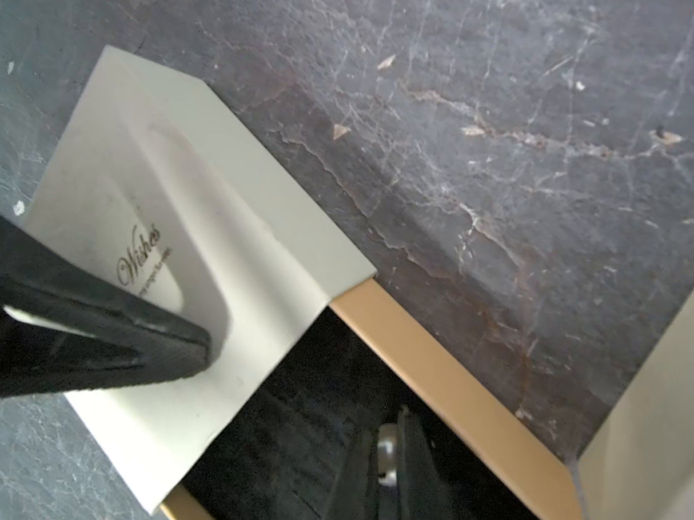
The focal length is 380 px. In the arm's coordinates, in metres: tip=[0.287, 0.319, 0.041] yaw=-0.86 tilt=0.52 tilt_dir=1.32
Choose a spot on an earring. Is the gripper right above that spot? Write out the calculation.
Earring: pixel (389, 457)
Where the gripper would land: (383, 455)
Gap right in the image ≈ 0.003 m
Gap up in the image ≈ 0.004 m
Image right, in the arm's axes = (cos(yaw), sin(yaw)) = (cos(-0.86), sin(-0.86)) = (0.652, -0.758)
Image up, in the arm's axes = (-sin(yaw), cos(yaw)) = (0.758, 0.652)
Move = gap right * image right + gap up * image up = 0.003 * (0.652, -0.758) + 0.004 * (0.758, 0.652) = (0.005, 0.000) m
Target = tip + move = (0.287, 0.319) + (0.005, 0.000) = (0.292, 0.319) m
Length of the move = sqrt(0.005^2 + 0.000^2) = 0.005 m
Lined up (within 0.02 m)? 0.005 < 0.02, so yes
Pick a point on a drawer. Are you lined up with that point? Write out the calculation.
Drawer: pixel (439, 368)
Where the gripper would land: (383, 455)
Gap right in the image ≈ 0.012 m
Gap up in the image ≈ 0.016 m
Image right, in the arm's axes = (cos(yaw), sin(yaw)) = (cos(-0.86), sin(-0.86)) = (0.652, -0.758)
Image up, in the arm's axes = (-sin(yaw), cos(yaw)) = (0.758, 0.652)
Move = gap right * image right + gap up * image up = 0.012 * (0.652, -0.758) + 0.016 * (0.758, 0.652) = (0.020, 0.001) m
Target = tip + move = (0.287, 0.319) + (0.020, 0.001) = (0.307, 0.320) m
Length of the move = sqrt(0.020^2 + 0.001^2) = 0.02002 m
Lined up (within 0.02 m)? 0.02002 >= 0.02, so no
